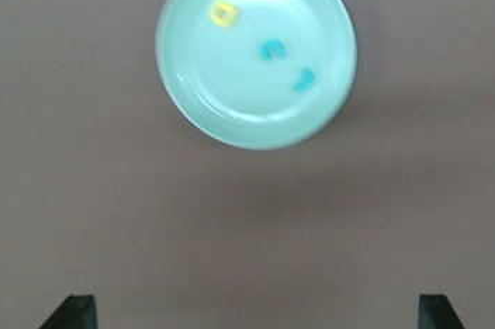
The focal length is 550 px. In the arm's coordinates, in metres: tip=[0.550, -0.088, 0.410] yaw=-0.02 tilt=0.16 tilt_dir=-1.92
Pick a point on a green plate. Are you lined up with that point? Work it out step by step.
Green plate: at (184, 73)
Where the gripper would land: (304, 68)
Error right in the image: about -0.122 m
Error up in the image: about -0.003 m
Image right, in the arm's axes = (cos(yaw), sin(yaw)) = (cos(-0.02), sin(-0.02)) = (1.000, -0.020)
Image up, in the arm's axes = (-sin(yaw), cos(yaw)) = (0.020, 1.000)
Move = error right * image right + error up * image up = -0.122 * (1.000, -0.020) + (-0.003) * (0.020, 1.000) = (-0.122, -0.001) m
New position = tip + move = (0.550, -0.088) + (-0.122, -0.001) = (0.428, -0.089) m
Length of the move = sqrt((-0.122)^2 + (-0.001)^2) = 0.122 m
Lined up (within 0.02 m)? 0.122 >= 0.02, so no
